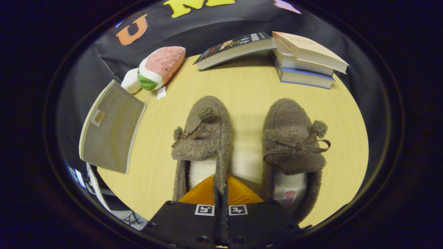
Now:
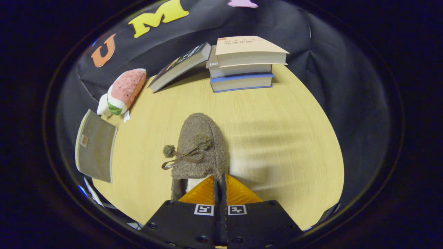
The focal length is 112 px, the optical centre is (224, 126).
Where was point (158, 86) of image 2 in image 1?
[207, 65]
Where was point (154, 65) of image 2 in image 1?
[194, 45]
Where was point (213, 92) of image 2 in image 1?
[280, 81]
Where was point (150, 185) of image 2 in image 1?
hidden
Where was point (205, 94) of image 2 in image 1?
[272, 82]
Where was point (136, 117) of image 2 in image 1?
[173, 95]
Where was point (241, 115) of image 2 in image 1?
[313, 110]
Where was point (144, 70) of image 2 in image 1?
[183, 49]
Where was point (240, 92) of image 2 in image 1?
[306, 87]
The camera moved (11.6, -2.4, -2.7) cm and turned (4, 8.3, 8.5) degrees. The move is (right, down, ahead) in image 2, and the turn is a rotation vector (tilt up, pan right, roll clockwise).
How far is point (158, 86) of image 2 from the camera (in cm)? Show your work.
Match in image 1: (207, 65)
Lens distortion: too large to triangulate
Depth ≈ 32.3 cm
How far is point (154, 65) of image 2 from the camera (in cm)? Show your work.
Match in image 1: (194, 45)
Lens distortion: too large to triangulate
Depth ≈ 48.1 cm
